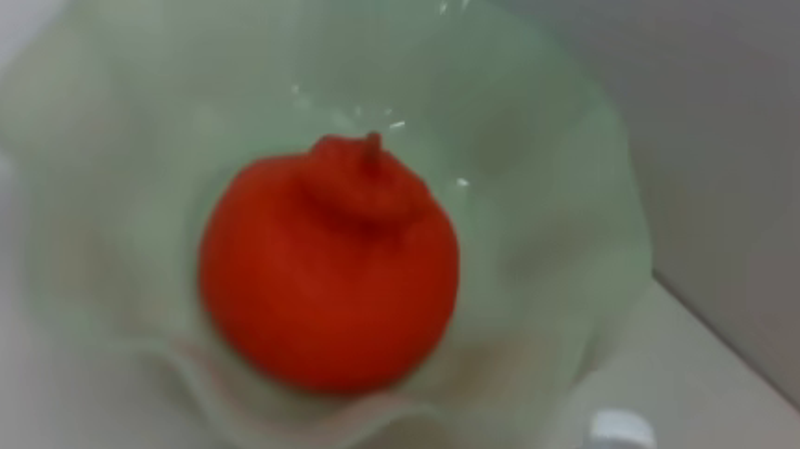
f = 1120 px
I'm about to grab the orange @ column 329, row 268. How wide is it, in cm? 7.9cm wide.
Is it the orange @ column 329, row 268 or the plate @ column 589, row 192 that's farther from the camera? The plate, by depth.
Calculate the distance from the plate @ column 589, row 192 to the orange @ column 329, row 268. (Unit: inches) approx 4.1in
